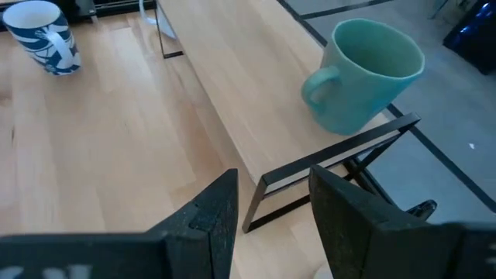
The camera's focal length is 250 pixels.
### what's the in-plane offset to the green mug from the tool tip's line
Report lengths in mm.
121 right, then 40 up

### Along the gripper's pointing direction, how far is the fingertip plane from the green mug, in mm? Leave out the unit.
181

